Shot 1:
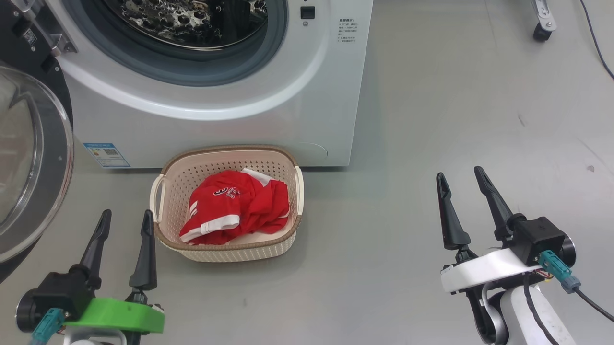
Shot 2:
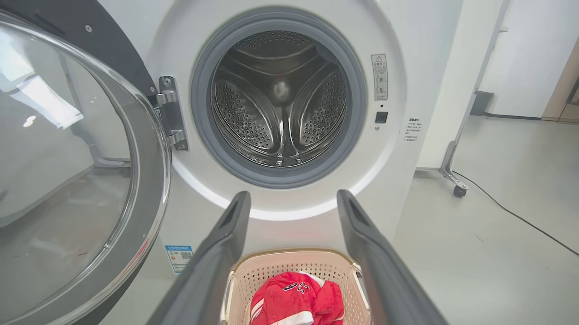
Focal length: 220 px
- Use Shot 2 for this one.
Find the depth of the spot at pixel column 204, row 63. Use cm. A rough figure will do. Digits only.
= 38
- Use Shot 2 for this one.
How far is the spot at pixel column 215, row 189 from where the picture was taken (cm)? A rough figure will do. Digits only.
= 48
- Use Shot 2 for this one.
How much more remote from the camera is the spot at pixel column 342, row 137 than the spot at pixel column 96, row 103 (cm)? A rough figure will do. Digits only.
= 18
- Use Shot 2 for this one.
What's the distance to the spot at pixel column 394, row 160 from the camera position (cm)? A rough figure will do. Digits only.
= 45
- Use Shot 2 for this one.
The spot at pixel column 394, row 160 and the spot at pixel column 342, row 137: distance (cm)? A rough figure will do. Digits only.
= 12
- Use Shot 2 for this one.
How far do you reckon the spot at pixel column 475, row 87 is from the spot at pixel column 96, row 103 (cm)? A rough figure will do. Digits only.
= 134
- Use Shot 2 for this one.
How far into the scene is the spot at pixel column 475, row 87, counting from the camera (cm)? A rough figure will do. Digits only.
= 97
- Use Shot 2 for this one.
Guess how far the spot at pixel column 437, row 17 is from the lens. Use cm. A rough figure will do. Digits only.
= 34
